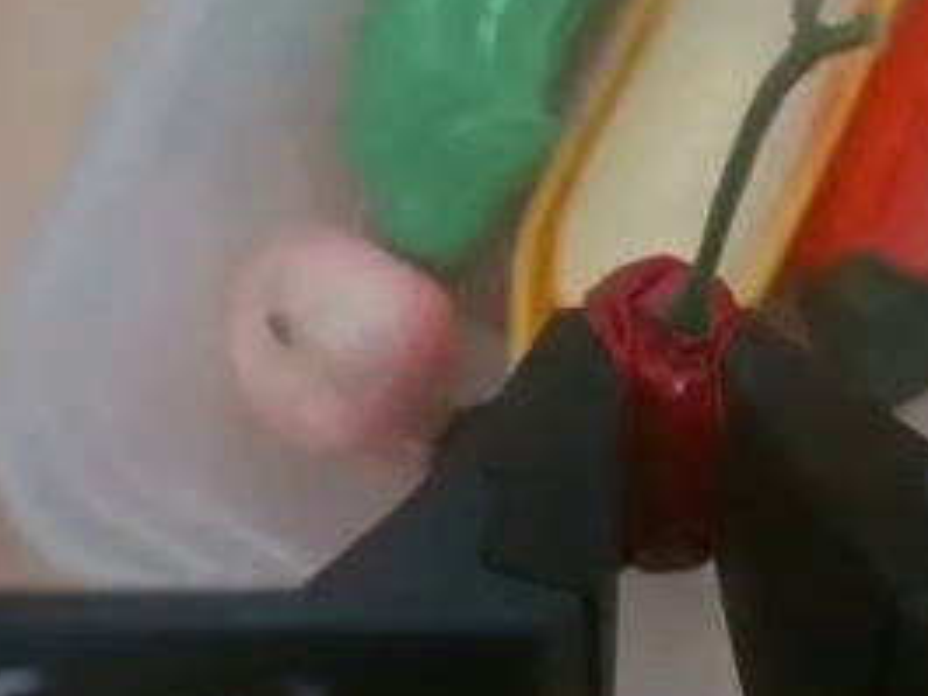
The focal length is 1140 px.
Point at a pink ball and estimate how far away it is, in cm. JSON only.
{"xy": [341, 316], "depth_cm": 14.7}
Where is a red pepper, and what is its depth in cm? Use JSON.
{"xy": [908, 253], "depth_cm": 15.3}
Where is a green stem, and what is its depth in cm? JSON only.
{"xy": [824, 40], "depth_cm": 14.1}
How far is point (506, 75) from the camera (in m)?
0.153
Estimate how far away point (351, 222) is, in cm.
18.3
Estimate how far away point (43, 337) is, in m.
0.180
